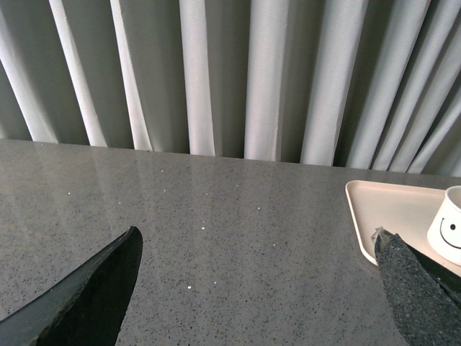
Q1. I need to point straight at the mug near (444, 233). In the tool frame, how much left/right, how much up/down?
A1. right by 29.8 cm, down by 20.4 cm

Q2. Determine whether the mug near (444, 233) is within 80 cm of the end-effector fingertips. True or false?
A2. true

